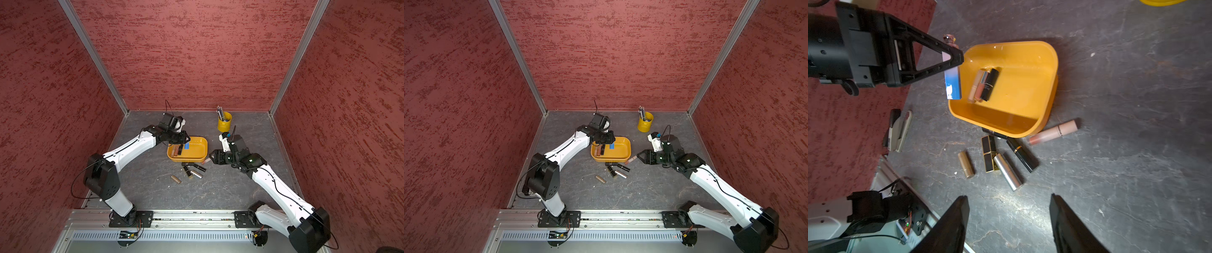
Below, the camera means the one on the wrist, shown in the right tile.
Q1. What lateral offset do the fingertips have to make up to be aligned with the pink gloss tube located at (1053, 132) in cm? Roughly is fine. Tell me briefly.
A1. 8 centimetres right, approximately.

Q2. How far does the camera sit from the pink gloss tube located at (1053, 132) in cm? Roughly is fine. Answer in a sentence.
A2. Its depth is about 26 centimetres.

